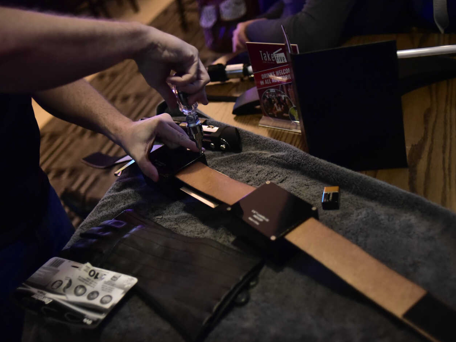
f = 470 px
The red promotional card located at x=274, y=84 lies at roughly 897 millimeters from the camera.
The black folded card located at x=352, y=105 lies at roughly 735 millimeters from the camera.
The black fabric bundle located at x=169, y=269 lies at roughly 663 millimeters from the camera.
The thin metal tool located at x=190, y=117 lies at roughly 848 millimeters from the camera.
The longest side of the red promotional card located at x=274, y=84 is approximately 166 millimeters.
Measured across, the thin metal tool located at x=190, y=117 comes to 22 millimeters.
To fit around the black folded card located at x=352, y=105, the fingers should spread 197 millimeters.
